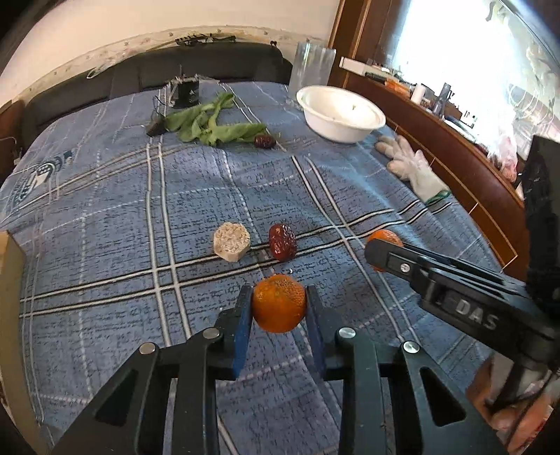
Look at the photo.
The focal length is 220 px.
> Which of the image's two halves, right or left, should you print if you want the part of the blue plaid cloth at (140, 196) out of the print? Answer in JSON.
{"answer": "right"}
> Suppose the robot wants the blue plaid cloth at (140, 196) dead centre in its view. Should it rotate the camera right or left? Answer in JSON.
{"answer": "left"}
